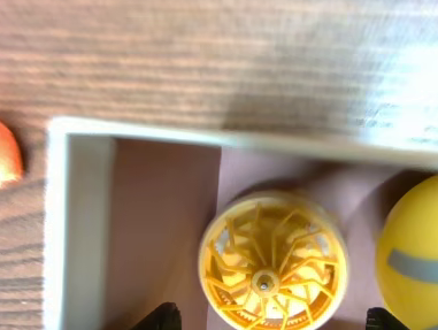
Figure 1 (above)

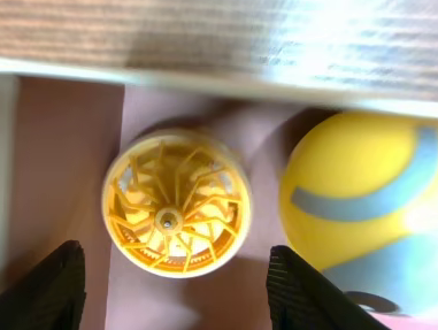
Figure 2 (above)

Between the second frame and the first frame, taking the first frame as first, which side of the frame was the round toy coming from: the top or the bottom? the bottom
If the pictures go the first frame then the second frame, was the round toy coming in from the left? no
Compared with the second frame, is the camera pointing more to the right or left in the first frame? left
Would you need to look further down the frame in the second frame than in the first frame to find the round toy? no
